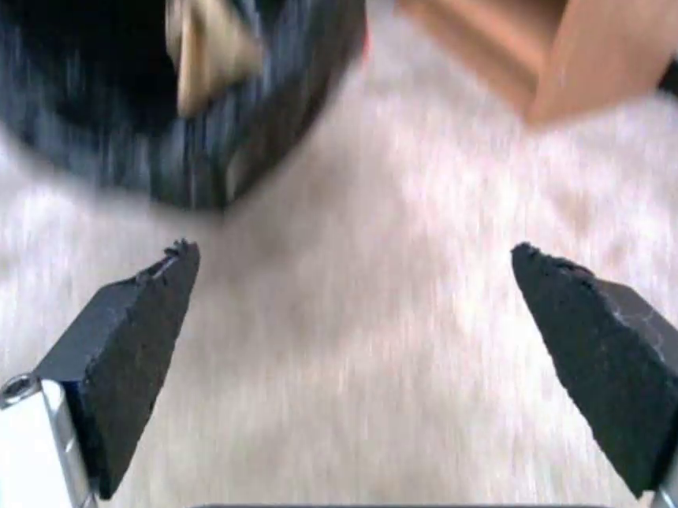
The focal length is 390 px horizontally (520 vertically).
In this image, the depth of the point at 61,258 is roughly thirty-six centimetres.
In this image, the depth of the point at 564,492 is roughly twenty-nine centimetres.
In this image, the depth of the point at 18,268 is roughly thirty-five centimetres.
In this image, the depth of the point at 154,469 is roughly twenty-seven centimetres.
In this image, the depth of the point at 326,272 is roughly thirty-nine centimetres.
